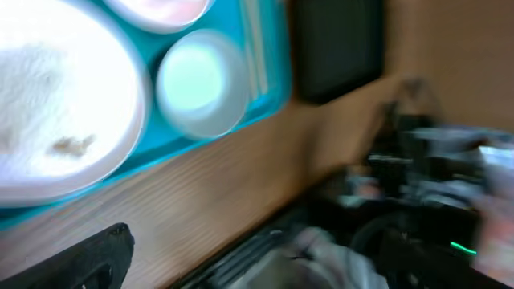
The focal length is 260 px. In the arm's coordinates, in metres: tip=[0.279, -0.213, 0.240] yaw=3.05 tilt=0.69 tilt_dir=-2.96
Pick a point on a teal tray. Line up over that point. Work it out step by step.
Teal tray: pixel (163, 144)
Spot straight below the gripper: (117, 126)
Offset right in the image ≈ 0.049 m
Offset up in the image ≈ -0.029 m
Image right, in the arm's axes = (cos(yaw), sin(yaw)) = (cos(3.05), sin(3.05)) = (-0.996, 0.091)
Image up, in the arm's axes = (-sin(yaw), cos(yaw)) = (-0.091, -0.996)
Move = offset right × image right + offset up × image up = 0.049 × (-0.996, 0.091) + (-0.029) × (-0.091, -0.996) = (-0.046, 0.033) m
Goal = tip + move = (0.279, -0.213) + (-0.046, 0.033) = (0.233, -0.180) m
Length of the move = √((-0.046)² + 0.033²) = 0.057 m
Lined up before moving (within 0.02 m)? 0.057 ≥ 0.02, so no
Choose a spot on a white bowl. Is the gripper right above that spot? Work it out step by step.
White bowl: pixel (202, 75)
Spot straight below the gripper: (117, 126)
Offset right in the image ≈ 0.103 m
Offset up in the image ≈ 0.051 m
Image right, in the arm's axes = (cos(yaw), sin(yaw)) = (cos(3.05), sin(3.05)) = (-0.996, 0.091)
Image up, in the arm's axes = (-sin(yaw), cos(yaw)) = (-0.091, -0.996)
Move = offset right × image right + offset up × image up = 0.103 × (-0.996, 0.091) + 0.051 × (-0.091, -0.996) = (-0.107, -0.041) m
Goal = tip + move = (0.279, -0.213) + (-0.107, -0.041) = (0.172, -0.254) m
Length of the move = √((-0.107)² + (-0.041)²) = 0.115 m
Lined up (within 0.02 m)? 0.115 ≥ 0.02, so no
